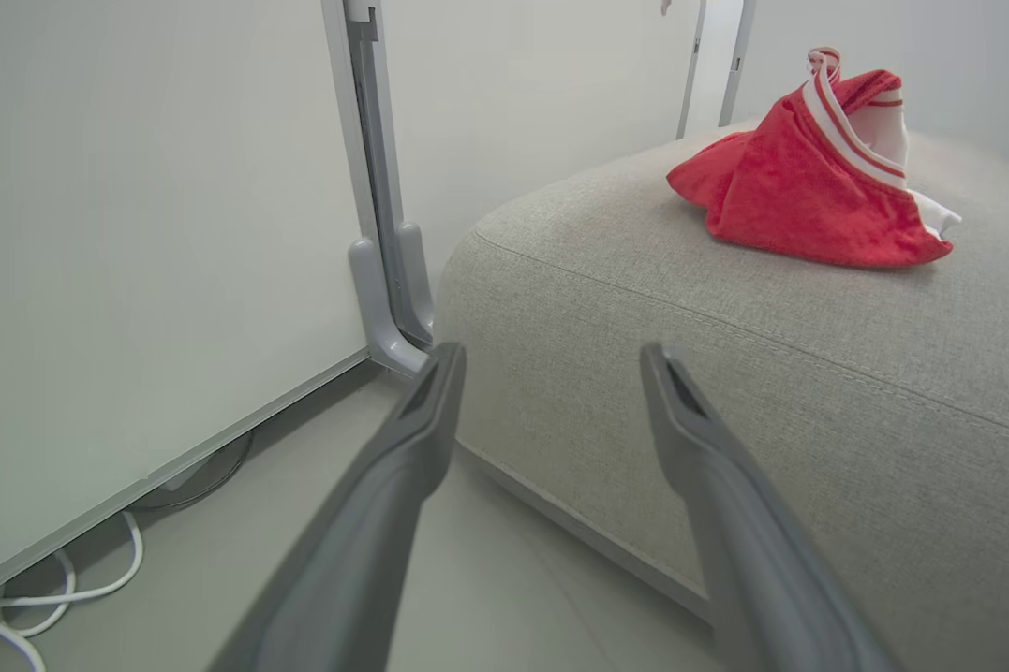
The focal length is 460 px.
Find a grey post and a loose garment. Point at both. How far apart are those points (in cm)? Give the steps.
Grey post: at (385, 254), depth ≈ 64.9 cm
Loose garment: at (801, 197), depth ≈ 29.1 cm
Difference in the image plane ≈ 40.9 cm
Depth difference = 64.9 - 29.1 = 35.8 cm
Distance = √(difference in the image plane² + depth difference²) = √(40.9² + 35.8²) = 54.4 cm
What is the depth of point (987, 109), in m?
0.904
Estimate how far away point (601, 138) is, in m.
1.022
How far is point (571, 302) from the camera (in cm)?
33.5
